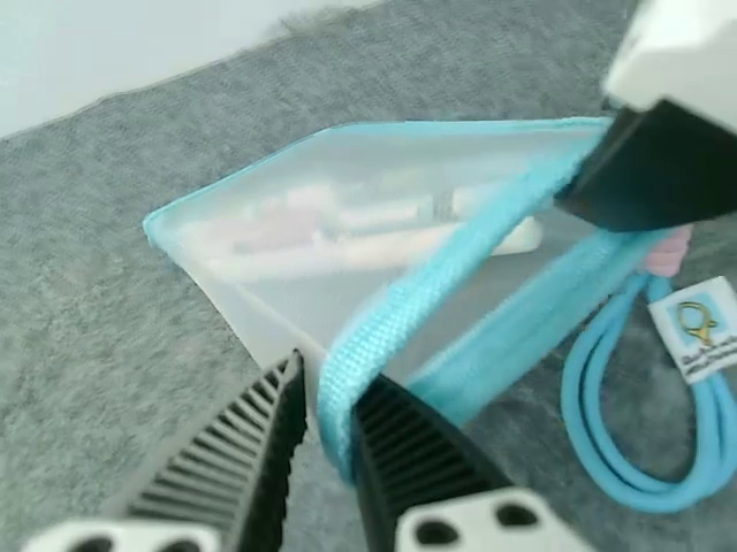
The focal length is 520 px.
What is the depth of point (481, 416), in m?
0.180
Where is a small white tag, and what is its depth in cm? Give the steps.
Position in the image: (693, 340)
Endpoints: (685, 287), (724, 367)
Size in pixels = sqrt((724 - 685)^2 + (367 - 287)^2) = 89 px
True size: about 3.1 cm
Distance = focal length * true size / size in pixels = 520 * 3.1 / 89 = 18.1 cm
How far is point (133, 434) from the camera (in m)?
0.207
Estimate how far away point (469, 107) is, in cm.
27.6
